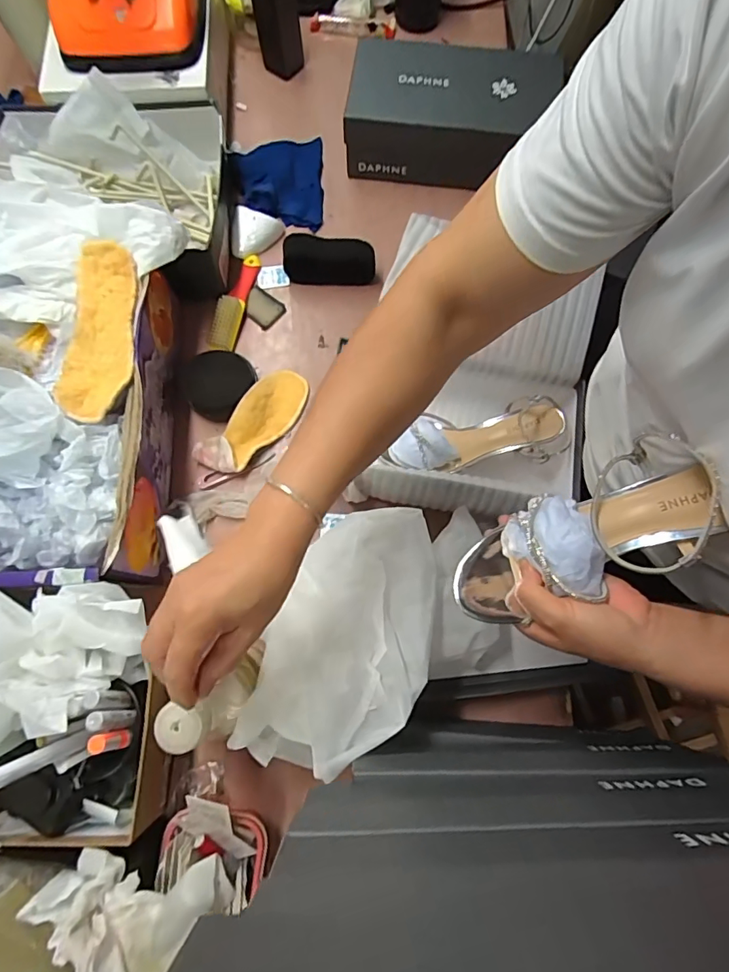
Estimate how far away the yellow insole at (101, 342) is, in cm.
50.8
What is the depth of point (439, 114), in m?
0.666
